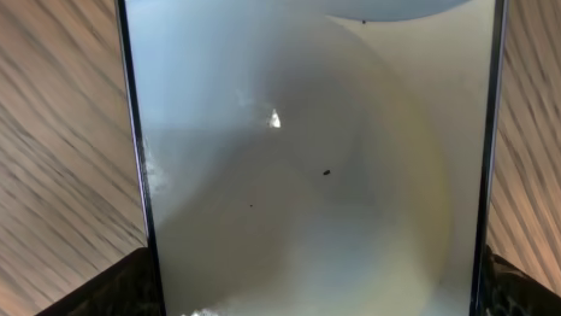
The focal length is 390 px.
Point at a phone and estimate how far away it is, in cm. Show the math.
Location: (312, 24)
Opposite edges: (134, 132), (494, 132)
Size in the image = 494 - 134 = 360 px
True size ≈ 7.3 cm
Depth = focal length * true size / size in the image = 390 * 7.3 / 360 = 7.9 cm
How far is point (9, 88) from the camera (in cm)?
11.0
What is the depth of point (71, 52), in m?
0.11
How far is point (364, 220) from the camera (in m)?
0.08
